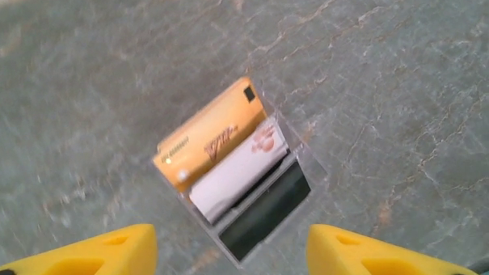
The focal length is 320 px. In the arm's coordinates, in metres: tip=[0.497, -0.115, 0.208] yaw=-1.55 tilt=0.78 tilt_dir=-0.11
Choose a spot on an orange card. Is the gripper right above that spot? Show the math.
Orange card: at (210, 138)
Spot straight below the gripper: (209, 233)
Offset right in the picture: about 0.000 m
Offset up in the picture: about 0.068 m
Picture right, in the arm's axes = (cos(yaw), sin(yaw)) = (cos(-1.55), sin(-1.55)) = (0.021, -1.000)
Picture up, in the arm's axes = (-sin(yaw), cos(yaw)) = (1.000, 0.021)
Move = offset right * picture right + offset up * picture up = 0.000 * (0.021, -1.000) + 0.068 * (1.000, 0.021) = (0.068, 0.001) m
Goal = tip + move = (0.497, -0.115) + (0.068, 0.001) = (0.565, -0.114) m
Length of the move = sqrt(0.068^2 + 0.001^2) = 0.068 m
Lined up (within 0.02 m)? 0.068 >= 0.02, so no
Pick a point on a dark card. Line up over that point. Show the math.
Dark card: at (267, 209)
Spot straight below the gripper: (209, 233)
Offset right in the picture: about 0.044 m
Offset up in the picture: about 0.016 m
Picture right, in the arm's axes = (cos(yaw), sin(yaw)) = (cos(-1.55), sin(-1.55)) = (0.021, -1.000)
Picture up, in the arm's axes = (-sin(yaw), cos(yaw)) = (1.000, 0.021)
Move = offset right * picture right + offset up * picture up = 0.044 * (0.021, -1.000) + 0.016 * (1.000, 0.021) = (0.017, -0.044) m
Goal = tip + move = (0.497, -0.115) + (0.017, -0.044) = (0.514, -0.159) m
Length of the move = sqrt(0.017^2 + (-0.044)^2) = 0.047 m
Lined up before the move (within 0.02 m)? 0.047 >= 0.02, so no
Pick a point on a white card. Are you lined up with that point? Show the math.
White card: at (238, 173)
Spot straight below the gripper: (209, 233)
Offset right in the picture: about 0.023 m
Offset up in the picture: about 0.043 m
Picture right, in the arm's axes = (cos(yaw), sin(yaw)) = (cos(-1.55), sin(-1.55)) = (0.021, -1.000)
Picture up, in the arm's axes = (-sin(yaw), cos(yaw)) = (1.000, 0.021)
Move = offset right * picture right + offset up * picture up = 0.023 * (0.021, -1.000) + 0.043 * (1.000, 0.021) = (0.043, -0.022) m
Goal = tip + move = (0.497, -0.115) + (0.043, -0.022) = (0.540, -0.137) m
Length of the move = sqrt(0.043^2 + (-0.022)^2) = 0.048 m
Lined up (within 0.02 m)? 0.048 >= 0.02, so no
